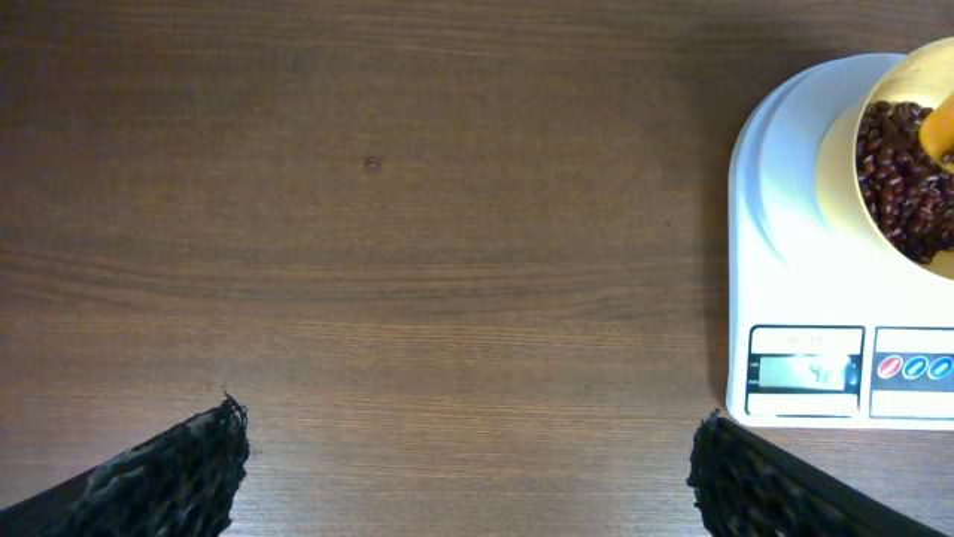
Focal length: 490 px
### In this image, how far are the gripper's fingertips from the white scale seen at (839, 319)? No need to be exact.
About 29 centimeters from the white scale seen at (839, 319).

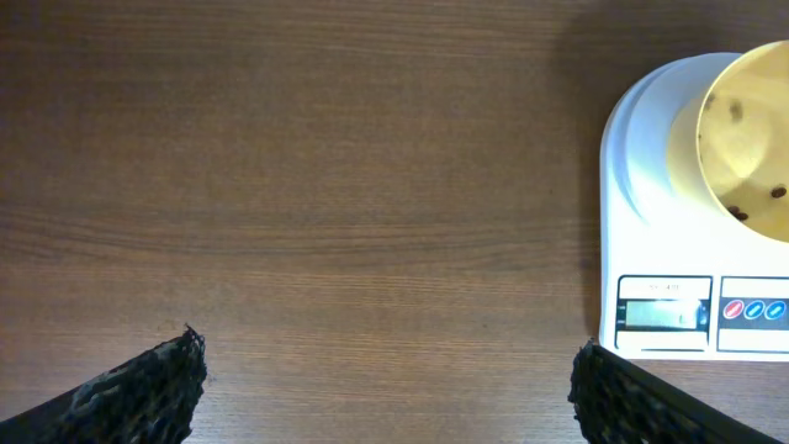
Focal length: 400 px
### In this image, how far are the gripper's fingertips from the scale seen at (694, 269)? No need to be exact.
About 29 centimeters from the scale seen at (694, 269).

